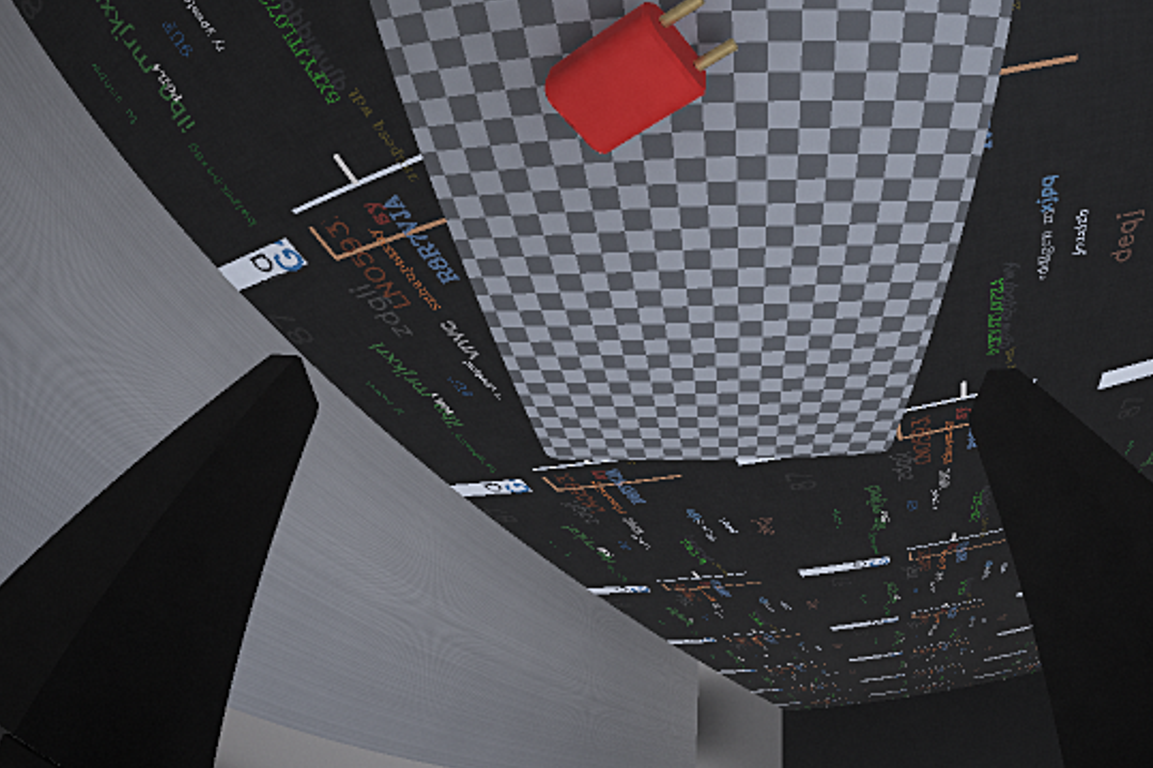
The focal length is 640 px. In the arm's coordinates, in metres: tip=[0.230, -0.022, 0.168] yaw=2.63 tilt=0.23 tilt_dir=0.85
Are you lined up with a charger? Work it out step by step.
Charger: pixel (632, 75)
Spot straight below the gripper: (673, 20)
Gap right in the picture: about -0.012 m
Gap up in the picture: about -0.016 m
Picture right, in the arm's axes = (cos(yaw), sin(yaw)) = (cos(2.63), sin(2.63)) = (-0.872, 0.490)
Picture up, in the arm's axes = (-sin(yaw), cos(yaw)) = (-0.490, -0.872)
Move = gap right * picture right + gap up * picture up = -0.012 * (-0.872, 0.490) + (-0.016) * (-0.490, -0.872) = (0.018, 0.008) m
Target = tip + move = (0.230, -0.022) + (0.018, 0.008) = (0.248, -0.014) m
Length of the move = sqrt(0.018^2 + 0.008^2) = 0.01970 m
Lined up (within 0.02 m)? 0.01970 < 0.02, so yes
